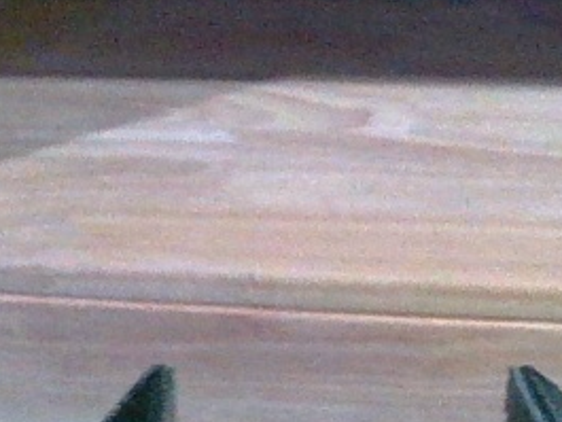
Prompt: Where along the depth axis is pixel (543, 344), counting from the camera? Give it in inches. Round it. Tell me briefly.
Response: 13 inches.

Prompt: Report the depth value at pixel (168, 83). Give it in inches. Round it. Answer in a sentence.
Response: It's about 19 inches away.

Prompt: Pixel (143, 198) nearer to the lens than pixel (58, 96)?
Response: Yes

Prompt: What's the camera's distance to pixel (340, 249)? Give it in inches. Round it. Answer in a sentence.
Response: Its depth is about 13 inches.

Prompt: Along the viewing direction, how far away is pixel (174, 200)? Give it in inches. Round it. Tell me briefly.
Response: Estimated at 15 inches.

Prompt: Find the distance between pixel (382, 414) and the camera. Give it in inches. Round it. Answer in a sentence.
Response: It's 14 inches away.

